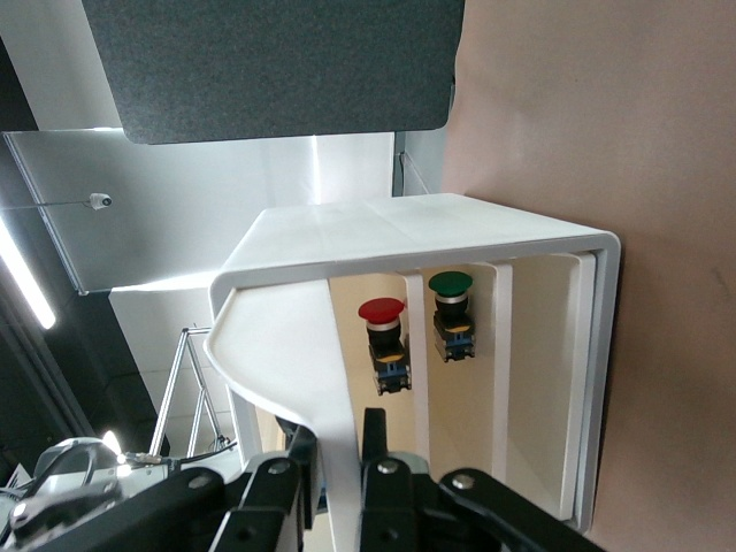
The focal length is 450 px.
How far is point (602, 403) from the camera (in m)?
0.36
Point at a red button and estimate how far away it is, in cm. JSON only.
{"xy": [384, 309], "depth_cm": 36.9}
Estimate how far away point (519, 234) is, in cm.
32.9
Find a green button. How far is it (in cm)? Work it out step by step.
Pixel: (449, 284)
Edge pixels: (429, 284), (472, 284)
Size in pixels = 472 - 429 = 43 px
Real size ≈ 3.7 cm
Distance from the camera = focal length × real size / size in pixels = 450 × 3.7 / 43 = 38.7 cm
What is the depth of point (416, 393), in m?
0.34
